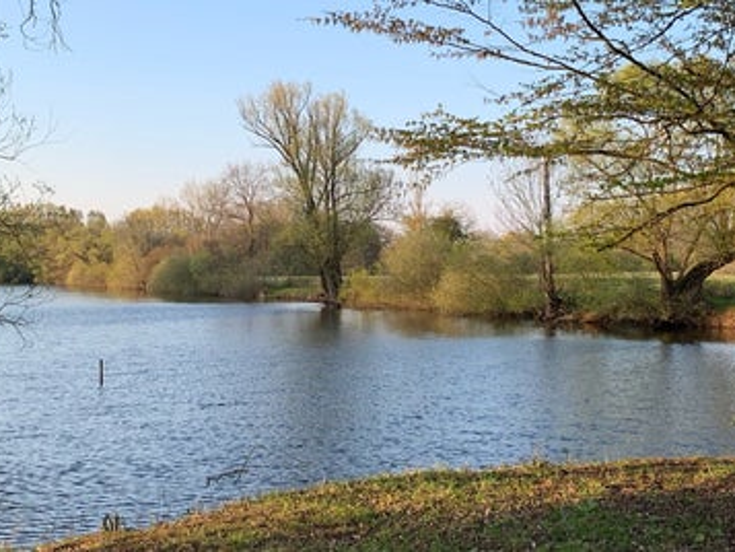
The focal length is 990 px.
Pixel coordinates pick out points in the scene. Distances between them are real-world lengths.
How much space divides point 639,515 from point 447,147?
132 inches

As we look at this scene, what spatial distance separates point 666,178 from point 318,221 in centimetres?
4844

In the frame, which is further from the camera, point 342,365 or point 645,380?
point 342,365

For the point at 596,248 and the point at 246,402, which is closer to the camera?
the point at 596,248

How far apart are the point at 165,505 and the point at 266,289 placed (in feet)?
172

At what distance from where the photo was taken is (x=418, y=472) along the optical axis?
32.4 ft

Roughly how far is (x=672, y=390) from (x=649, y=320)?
19.1 meters

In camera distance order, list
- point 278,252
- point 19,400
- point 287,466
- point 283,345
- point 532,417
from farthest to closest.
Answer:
point 278,252 → point 283,345 → point 19,400 → point 532,417 → point 287,466

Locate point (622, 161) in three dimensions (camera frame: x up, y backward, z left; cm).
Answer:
(106, -907, -237)

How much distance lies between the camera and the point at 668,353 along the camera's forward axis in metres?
28.4

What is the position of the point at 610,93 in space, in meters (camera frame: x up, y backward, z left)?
(1.44, -7.72, -1.92)

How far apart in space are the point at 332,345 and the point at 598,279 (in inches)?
548

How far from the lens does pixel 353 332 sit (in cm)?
3741

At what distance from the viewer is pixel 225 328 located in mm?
39622

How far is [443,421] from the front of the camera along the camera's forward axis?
17.2 metres

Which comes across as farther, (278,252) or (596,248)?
(278,252)

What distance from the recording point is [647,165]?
8.47 metres

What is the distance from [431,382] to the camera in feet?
74.4

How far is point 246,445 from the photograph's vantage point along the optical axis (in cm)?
1555

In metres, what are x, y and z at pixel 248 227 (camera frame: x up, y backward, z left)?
(3.29, -67.39, 8.11)

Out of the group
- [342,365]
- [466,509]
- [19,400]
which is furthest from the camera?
[342,365]

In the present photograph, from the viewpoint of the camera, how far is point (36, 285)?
1476 cm

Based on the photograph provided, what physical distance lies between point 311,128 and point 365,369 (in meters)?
31.3
